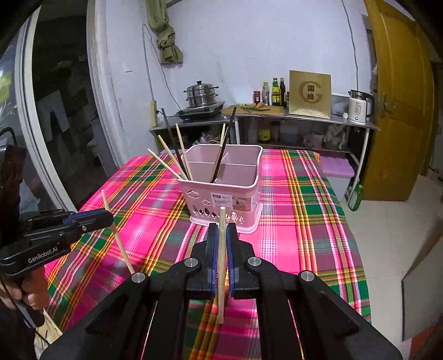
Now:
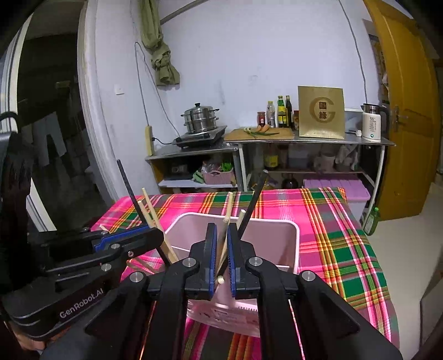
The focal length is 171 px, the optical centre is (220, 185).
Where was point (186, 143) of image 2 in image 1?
[188, 115]
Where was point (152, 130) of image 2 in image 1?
[157, 104]
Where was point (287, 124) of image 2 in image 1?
[280, 103]
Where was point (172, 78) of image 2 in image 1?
[176, 57]
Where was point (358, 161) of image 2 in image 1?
[346, 142]
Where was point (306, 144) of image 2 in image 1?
[296, 122]
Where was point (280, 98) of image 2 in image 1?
[275, 80]
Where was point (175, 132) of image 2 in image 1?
[177, 106]
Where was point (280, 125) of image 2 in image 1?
[273, 103]
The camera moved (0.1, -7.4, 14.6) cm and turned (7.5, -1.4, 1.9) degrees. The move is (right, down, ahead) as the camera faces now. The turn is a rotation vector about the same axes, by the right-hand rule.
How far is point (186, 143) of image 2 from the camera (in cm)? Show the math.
In image 1: (188, 115)
Lens distortion: too large to triangulate
Depth ≈ 114.2 cm
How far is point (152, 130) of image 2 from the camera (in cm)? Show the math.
In image 1: (157, 104)
Lens distortion: too large to triangulate
Depth ≈ 127.4 cm
